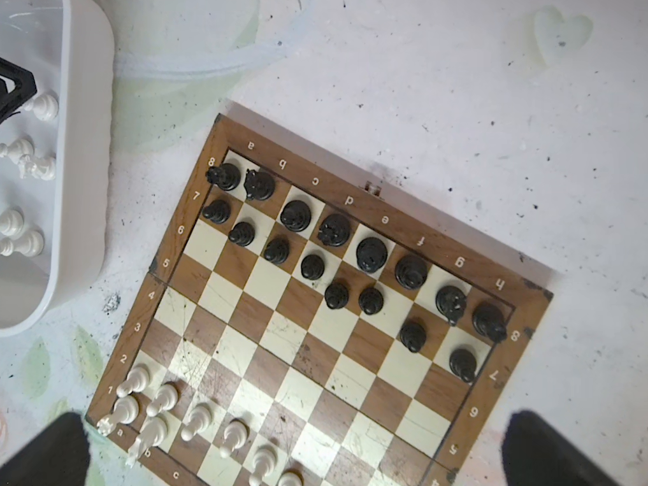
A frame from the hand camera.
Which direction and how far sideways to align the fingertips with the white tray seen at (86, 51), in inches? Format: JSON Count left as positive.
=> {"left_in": 5.5}
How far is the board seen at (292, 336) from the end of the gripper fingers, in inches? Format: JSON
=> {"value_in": 7.8}
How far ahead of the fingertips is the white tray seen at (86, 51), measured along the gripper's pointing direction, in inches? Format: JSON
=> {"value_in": 9.6}
